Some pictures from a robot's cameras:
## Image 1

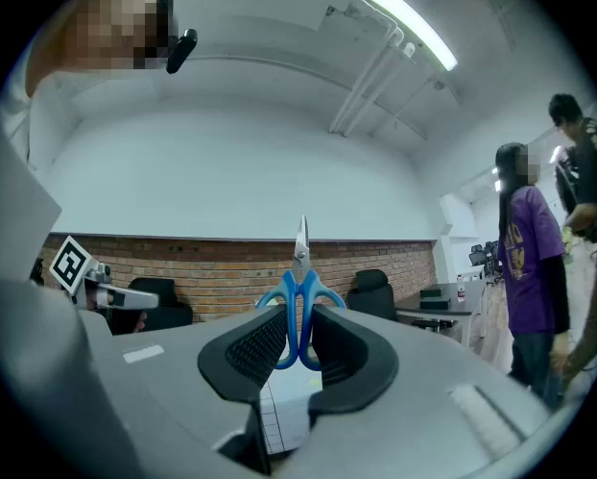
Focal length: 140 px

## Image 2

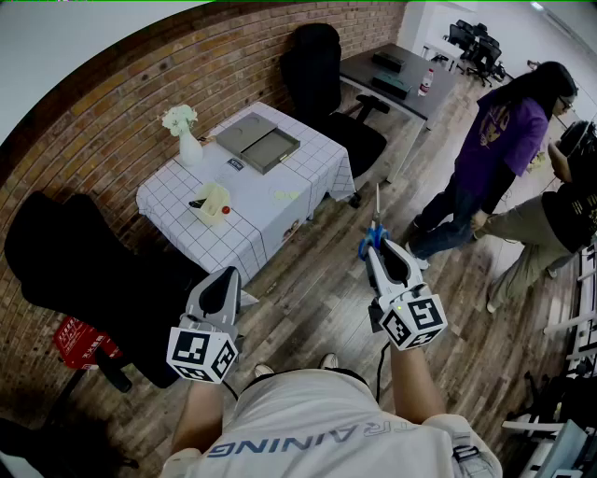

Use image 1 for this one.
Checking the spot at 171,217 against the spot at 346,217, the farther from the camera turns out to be the spot at 346,217.
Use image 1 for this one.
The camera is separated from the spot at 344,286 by 1177 millimetres.
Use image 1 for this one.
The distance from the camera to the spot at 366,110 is 1192 millimetres.
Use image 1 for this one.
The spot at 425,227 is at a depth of 1692 millimetres.
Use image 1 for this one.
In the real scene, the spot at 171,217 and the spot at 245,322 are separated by 1047 millimetres, point to point.
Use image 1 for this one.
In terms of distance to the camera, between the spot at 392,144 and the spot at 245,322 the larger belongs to the spot at 392,144.
